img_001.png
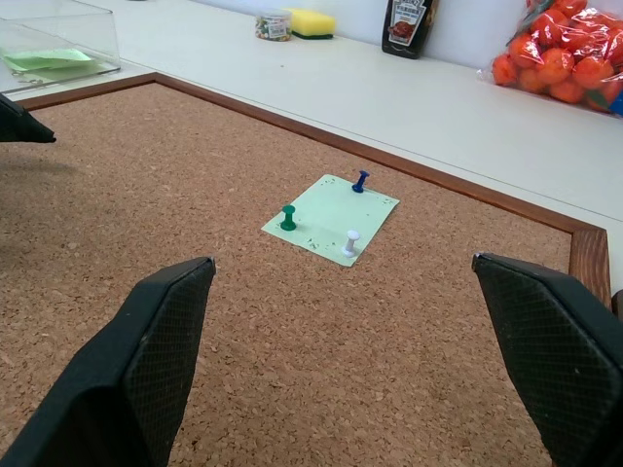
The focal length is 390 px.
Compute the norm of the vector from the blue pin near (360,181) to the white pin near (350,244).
about 62 mm
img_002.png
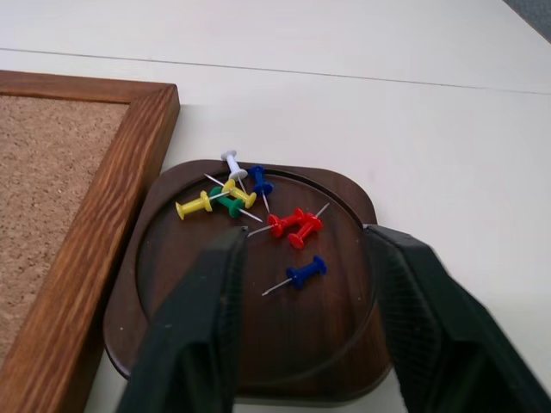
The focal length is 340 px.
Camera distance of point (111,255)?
about 119 mm
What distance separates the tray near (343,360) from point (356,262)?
about 40 mm
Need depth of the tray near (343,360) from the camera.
about 107 mm
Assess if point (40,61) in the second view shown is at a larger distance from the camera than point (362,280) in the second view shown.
yes
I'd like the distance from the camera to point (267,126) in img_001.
about 304 mm
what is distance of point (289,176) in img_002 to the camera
about 160 mm
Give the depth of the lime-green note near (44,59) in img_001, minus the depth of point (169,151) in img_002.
181 mm
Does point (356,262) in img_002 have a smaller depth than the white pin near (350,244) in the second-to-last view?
yes
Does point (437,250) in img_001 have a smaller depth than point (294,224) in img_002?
no
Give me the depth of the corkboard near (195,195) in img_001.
about 214 mm
